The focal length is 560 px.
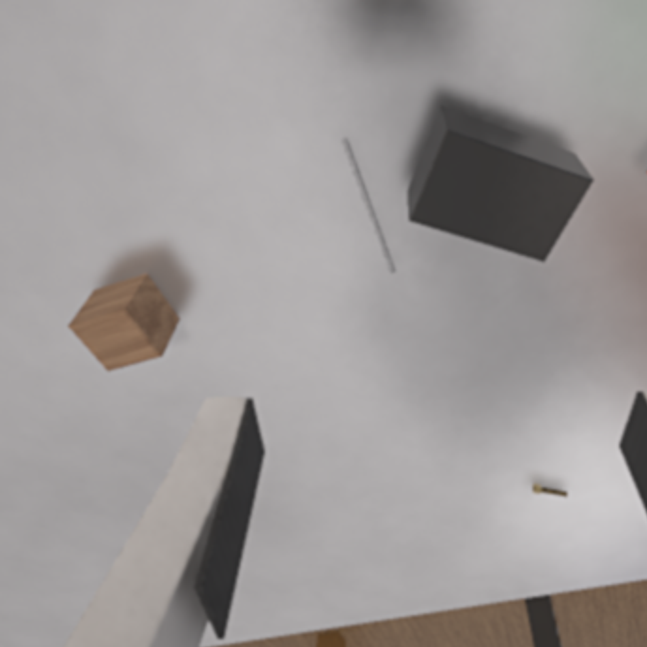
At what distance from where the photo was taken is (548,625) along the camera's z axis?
1.52 meters

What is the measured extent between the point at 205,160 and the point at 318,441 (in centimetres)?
22.6

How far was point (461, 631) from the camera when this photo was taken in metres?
2.47

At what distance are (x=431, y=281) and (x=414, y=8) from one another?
148mm

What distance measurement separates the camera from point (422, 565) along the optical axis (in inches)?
20.97

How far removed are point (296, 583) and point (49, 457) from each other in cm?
25.9

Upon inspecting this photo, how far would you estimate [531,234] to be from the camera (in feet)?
0.86

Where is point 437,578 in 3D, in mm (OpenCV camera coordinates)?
(113, 247, 547)

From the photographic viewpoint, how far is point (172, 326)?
1.149 ft

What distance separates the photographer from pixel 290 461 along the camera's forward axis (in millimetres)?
446

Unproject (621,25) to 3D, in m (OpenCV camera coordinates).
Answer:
(0.134, -0.134, 0.228)

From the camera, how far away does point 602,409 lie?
383 mm

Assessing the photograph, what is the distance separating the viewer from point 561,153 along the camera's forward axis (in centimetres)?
25.9
